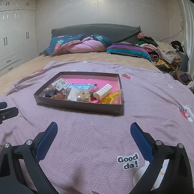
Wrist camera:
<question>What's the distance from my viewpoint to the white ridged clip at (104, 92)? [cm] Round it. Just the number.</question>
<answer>28</answer>
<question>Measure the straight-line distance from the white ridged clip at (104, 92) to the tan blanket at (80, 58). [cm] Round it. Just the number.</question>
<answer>76</answer>
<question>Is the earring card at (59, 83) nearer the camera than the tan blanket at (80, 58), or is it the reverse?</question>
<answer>earring card</answer>
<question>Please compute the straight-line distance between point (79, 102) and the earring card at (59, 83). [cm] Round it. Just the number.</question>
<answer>14</answer>
